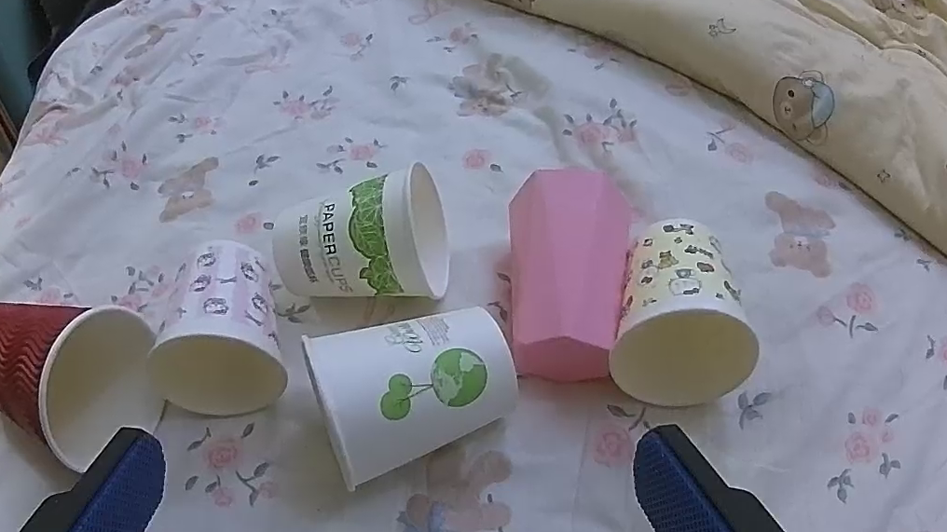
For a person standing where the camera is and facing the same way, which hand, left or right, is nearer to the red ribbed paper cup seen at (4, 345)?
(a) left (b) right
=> a
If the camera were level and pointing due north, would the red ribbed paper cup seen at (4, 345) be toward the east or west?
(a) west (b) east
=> a
